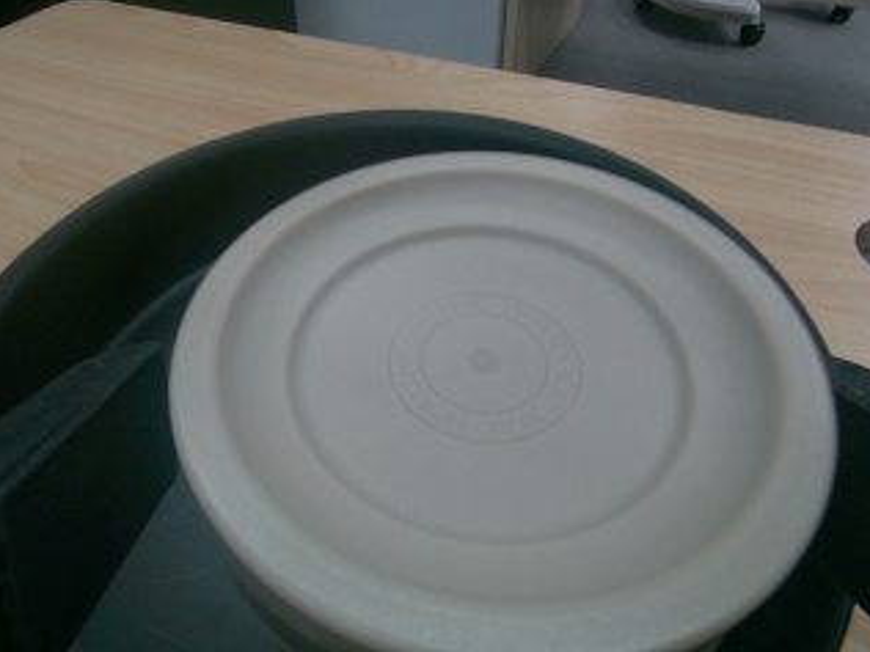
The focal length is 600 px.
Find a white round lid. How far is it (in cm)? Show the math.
Pixel: (505, 416)
Endpoints: (172, 401), (830, 401)
Span in pixels = 830 − 172 = 658 px
Physical span ≈ 7.4 cm
Depth = focal length × physical span ÷ span in pixels = 600 × 7.4 ÷ 658 = 6.7 cm
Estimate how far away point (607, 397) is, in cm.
7.4
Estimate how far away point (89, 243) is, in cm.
17.5
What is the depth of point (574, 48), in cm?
170.2
